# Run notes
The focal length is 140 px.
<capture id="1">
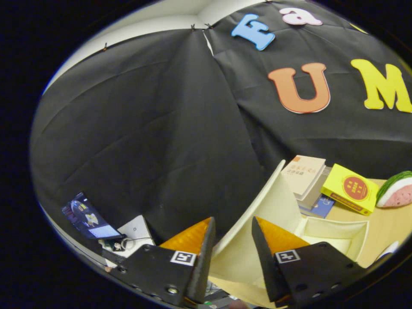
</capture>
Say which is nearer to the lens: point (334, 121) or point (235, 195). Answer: point (334, 121)
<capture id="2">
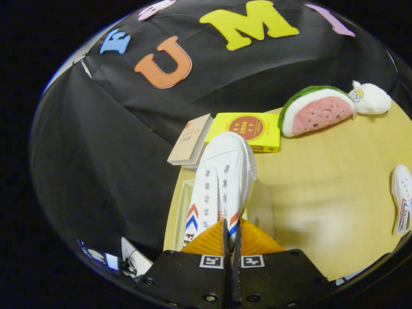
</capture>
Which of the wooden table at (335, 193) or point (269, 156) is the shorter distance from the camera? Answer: wooden table at (335, 193)
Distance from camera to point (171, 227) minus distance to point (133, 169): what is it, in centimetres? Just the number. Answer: -39.5
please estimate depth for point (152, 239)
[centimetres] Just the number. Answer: 83.4
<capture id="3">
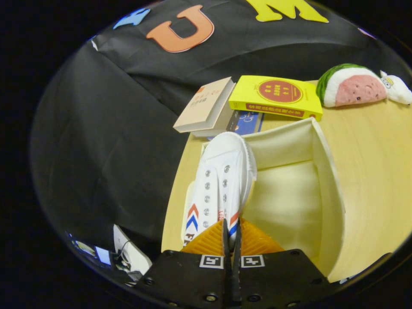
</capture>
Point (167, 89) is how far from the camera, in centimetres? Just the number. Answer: 72.2
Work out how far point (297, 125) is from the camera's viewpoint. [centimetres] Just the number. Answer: 15.2
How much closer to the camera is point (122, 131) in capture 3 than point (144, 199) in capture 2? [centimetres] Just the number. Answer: 19.8
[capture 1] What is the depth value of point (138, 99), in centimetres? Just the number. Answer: 55.9
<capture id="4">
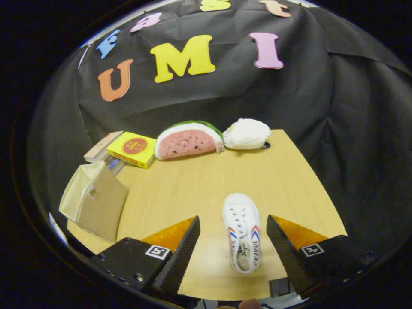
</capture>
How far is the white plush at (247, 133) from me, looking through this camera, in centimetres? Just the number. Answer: 48.6
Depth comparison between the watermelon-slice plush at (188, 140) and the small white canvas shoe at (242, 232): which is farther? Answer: watermelon-slice plush
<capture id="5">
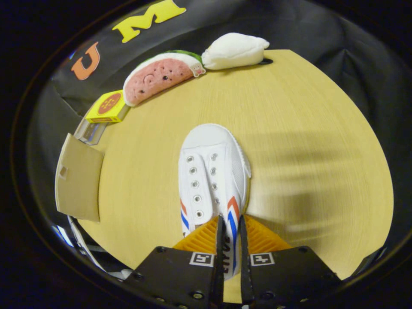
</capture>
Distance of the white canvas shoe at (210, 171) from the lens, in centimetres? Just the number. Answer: 15.5
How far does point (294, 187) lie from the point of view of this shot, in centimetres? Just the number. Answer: 12.9
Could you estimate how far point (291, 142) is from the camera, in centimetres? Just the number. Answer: 15.6
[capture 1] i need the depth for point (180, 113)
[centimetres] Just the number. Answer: 64.4
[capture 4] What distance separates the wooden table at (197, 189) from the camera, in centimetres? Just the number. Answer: 41.7
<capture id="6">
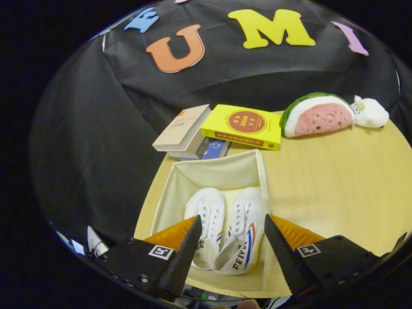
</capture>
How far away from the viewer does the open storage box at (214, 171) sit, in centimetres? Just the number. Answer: 29.9
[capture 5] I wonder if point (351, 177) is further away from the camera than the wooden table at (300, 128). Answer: nope
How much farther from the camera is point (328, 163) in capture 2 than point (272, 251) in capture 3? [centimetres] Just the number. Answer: 17.1
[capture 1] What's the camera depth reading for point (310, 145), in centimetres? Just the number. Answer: 53.5
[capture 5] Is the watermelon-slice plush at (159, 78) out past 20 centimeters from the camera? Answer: yep
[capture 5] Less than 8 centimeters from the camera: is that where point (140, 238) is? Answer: nope
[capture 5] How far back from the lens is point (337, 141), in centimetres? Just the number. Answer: 12.4
